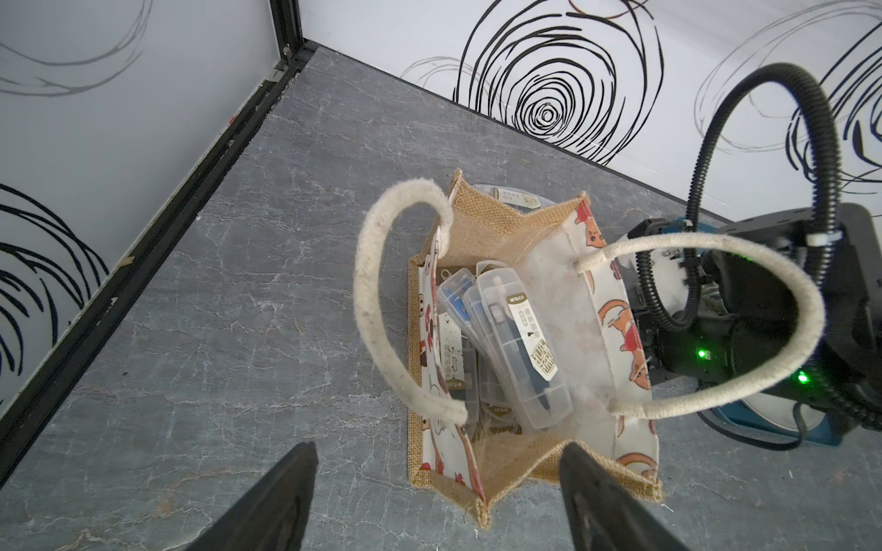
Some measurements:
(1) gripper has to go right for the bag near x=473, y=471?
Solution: yep
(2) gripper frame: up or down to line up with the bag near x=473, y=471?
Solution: down
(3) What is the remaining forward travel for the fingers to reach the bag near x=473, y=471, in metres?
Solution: 0.041 metres
